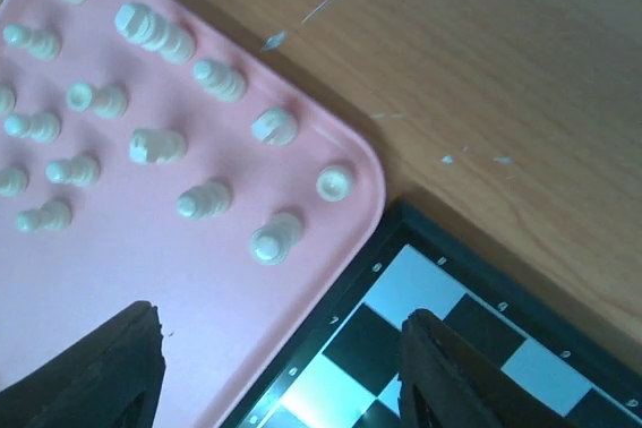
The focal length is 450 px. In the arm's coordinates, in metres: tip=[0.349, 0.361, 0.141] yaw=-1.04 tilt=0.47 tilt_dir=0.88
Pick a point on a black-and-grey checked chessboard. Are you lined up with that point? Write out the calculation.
Black-and-grey checked chessboard: at (333, 390)
Where the gripper would land: (329, 242)
Offset right in the image ≈ 0.004 m
Offset up in the image ≈ -0.067 m
Image right, in the arm's axes = (cos(yaw), sin(yaw)) = (cos(-1.04), sin(-1.04)) = (0.506, -0.862)
Image up, in the arm's axes = (-sin(yaw), cos(yaw)) = (0.862, 0.506)
Move = offset right * image right + offset up * image up = 0.004 * (0.506, -0.862) + (-0.067) * (0.862, 0.506) = (-0.056, -0.037) m
New position = tip + move = (0.349, 0.361) + (-0.056, -0.037) = (0.293, 0.324) m
Distance to move = sqrt((-0.056)^2 + (-0.037)^2) = 0.067 m
Lined up (within 0.02 m)? 0.067 >= 0.02, so no
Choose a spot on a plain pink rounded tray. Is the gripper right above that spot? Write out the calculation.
Plain pink rounded tray: at (46, 288)
Where the gripper would land: (329, 242)
Offset right in the image ≈ -0.155 m
Offset up in the image ≈ -0.032 m
Image right, in the arm's axes = (cos(yaw), sin(yaw)) = (cos(-1.04), sin(-1.04)) = (0.506, -0.862)
Image up, in the arm's axes = (-sin(yaw), cos(yaw)) = (0.862, 0.506)
Move = offset right * image right + offset up * image up = -0.155 * (0.506, -0.862) + (-0.032) * (0.862, 0.506) = (-0.106, 0.117) m
New position = tip + move = (0.349, 0.361) + (-0.106, 0.117) = (0.243, 0.478) m
Distance to move = sqrt((-0.106)^2 + 0.117^2) = 0.158 m
Lined up (within 0.02 m)? 0.158 >= 0.02, so no
